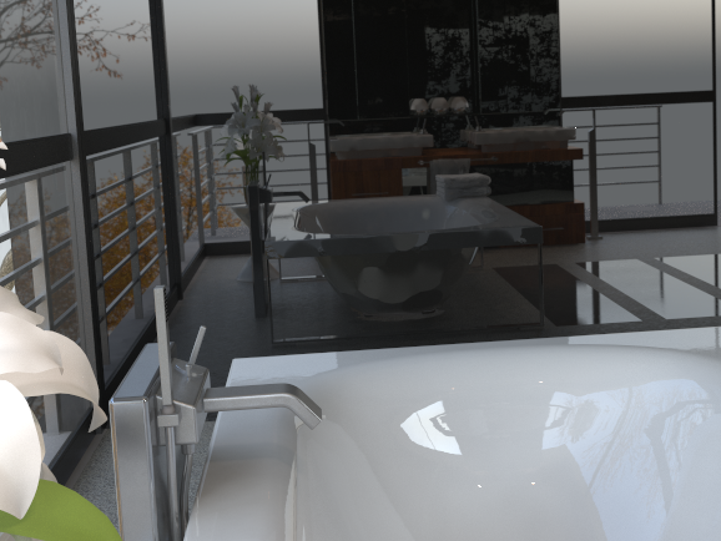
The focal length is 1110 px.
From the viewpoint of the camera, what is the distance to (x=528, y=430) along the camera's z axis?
2.75m

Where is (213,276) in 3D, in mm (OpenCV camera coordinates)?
(-530, 19, 4047)

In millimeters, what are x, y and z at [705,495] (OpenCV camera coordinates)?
(763, 498, 2431)

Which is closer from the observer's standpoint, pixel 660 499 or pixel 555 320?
pixel 660 499

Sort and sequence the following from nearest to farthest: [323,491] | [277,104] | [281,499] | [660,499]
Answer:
[281,499] → [323,491] → [660,499] → [277,104]

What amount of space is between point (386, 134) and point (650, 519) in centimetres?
190

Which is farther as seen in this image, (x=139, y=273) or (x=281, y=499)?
(x=139, y=273)

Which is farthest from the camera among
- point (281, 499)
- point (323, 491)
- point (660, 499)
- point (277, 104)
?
point (277, 104)

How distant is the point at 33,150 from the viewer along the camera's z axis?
3.33m

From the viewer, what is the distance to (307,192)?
4.02 meters

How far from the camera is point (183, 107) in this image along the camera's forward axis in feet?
13.0

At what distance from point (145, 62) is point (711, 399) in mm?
2342

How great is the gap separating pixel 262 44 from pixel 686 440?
2.14m

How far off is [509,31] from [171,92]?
1.23m

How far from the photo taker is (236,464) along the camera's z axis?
206 cm

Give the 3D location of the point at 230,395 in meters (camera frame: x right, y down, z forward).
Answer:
(-0.22, 0.22, 1.94)

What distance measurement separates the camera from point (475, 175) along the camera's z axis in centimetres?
404

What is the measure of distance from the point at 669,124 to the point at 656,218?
356 millimetres

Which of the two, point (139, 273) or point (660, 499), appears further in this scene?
point (139, 273)

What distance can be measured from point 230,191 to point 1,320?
3348 millimetres

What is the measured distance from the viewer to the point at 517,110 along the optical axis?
4.01 meters

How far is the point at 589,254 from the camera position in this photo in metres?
4.11

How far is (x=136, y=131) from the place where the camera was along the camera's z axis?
13.0 feet
